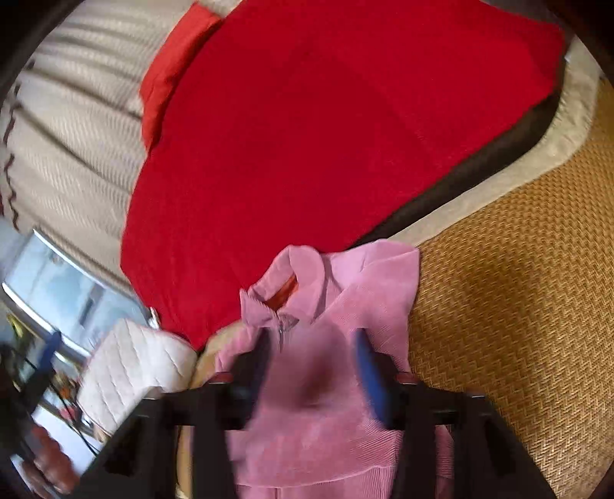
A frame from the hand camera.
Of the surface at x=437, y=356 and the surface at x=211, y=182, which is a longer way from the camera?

The surface at x=211, y=182.

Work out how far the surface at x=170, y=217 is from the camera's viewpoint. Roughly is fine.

509 millimeters.

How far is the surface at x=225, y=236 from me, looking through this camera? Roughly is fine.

440 millimeters.

